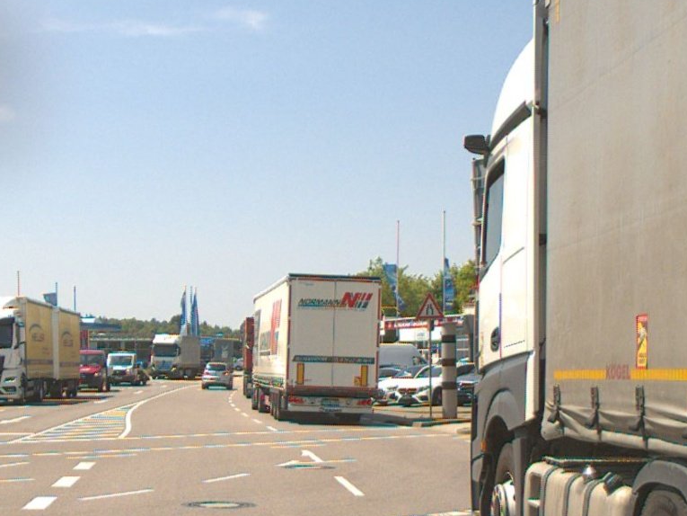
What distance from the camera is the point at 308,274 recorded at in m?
39.3

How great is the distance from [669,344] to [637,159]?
1.01 meters

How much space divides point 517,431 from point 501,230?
1493 mm

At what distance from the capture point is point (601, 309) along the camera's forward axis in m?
7.90

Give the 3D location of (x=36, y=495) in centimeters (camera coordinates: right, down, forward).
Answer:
(-356, 262, 1646)

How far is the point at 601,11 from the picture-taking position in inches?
319

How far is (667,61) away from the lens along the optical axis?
694cm

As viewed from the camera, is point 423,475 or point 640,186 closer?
point 640,186

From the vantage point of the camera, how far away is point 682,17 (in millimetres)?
6860

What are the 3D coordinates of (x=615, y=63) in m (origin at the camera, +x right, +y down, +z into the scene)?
(1.41, -0.96, 7.81)

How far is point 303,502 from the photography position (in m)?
16.0

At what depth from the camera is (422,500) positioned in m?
16.6

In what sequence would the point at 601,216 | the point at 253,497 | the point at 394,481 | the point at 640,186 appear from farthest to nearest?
1. the point at 394,481
2. the point at 253,497
3. the point at 601,216
4. the point at 640,186

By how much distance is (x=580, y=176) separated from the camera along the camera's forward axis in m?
8.54

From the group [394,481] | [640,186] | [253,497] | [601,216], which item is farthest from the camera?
[394,481]

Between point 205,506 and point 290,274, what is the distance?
23409 mm

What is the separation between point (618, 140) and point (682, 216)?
42.1 inches

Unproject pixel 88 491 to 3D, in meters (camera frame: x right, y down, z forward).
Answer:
(-3.07, 2.68, 17.22)

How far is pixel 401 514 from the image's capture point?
14817 millimetres

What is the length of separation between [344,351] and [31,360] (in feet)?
69.1

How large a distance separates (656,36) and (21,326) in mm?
49087

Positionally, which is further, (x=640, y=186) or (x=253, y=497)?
(x=253, y=497)

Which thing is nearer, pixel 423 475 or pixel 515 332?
pixel 515 332
